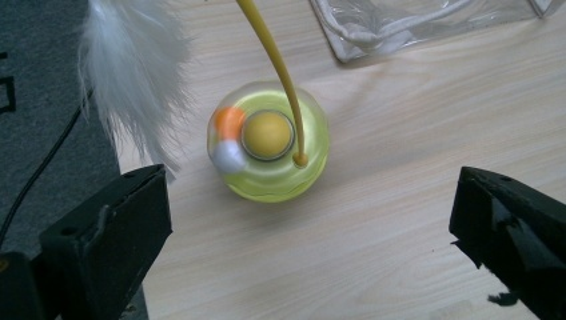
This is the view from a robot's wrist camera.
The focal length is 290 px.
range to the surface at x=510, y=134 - 28 cm
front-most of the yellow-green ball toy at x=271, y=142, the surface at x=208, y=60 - the yellow-green ball toy at x=271, y=142
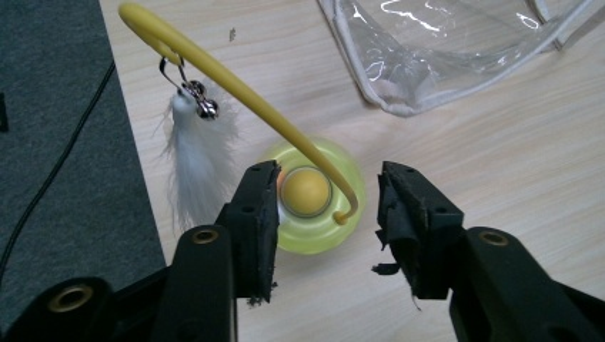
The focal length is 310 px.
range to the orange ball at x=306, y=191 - 21 cm
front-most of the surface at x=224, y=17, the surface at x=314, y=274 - the surface at x=314, y=274
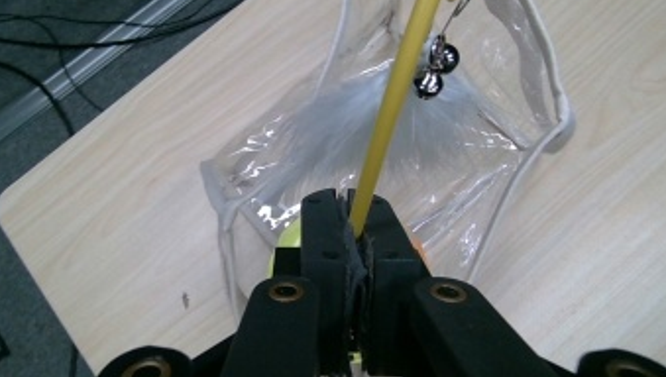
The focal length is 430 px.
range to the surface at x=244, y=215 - 42 cm
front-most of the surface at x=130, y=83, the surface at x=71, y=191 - the surface at x=71, y=191
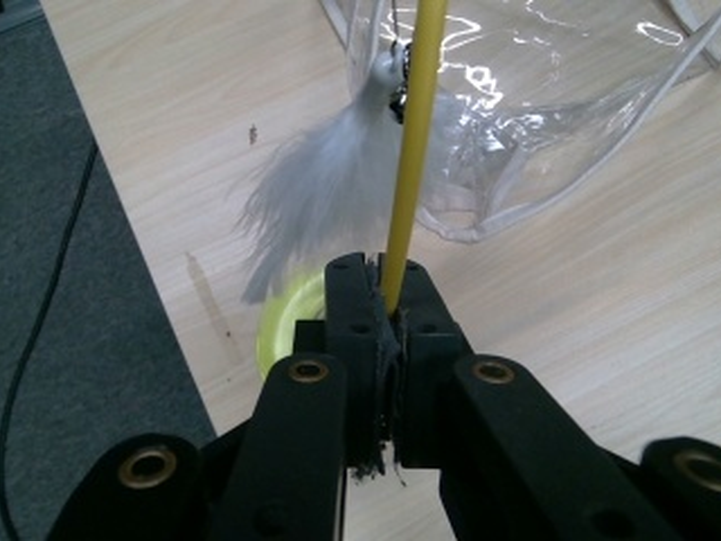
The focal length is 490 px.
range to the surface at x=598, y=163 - 38 cm
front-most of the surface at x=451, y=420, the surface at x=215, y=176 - the surface at x=451, y=420
